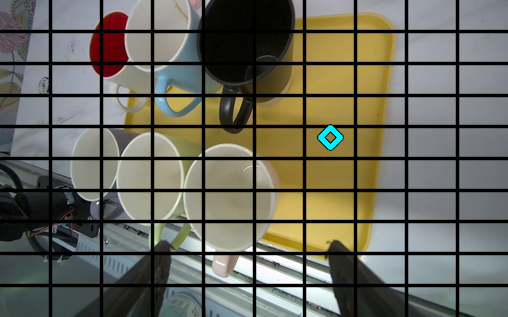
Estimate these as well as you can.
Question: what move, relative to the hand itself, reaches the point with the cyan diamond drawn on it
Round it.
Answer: 0.10 m right, 0.00 m up, 0.14 m forward.

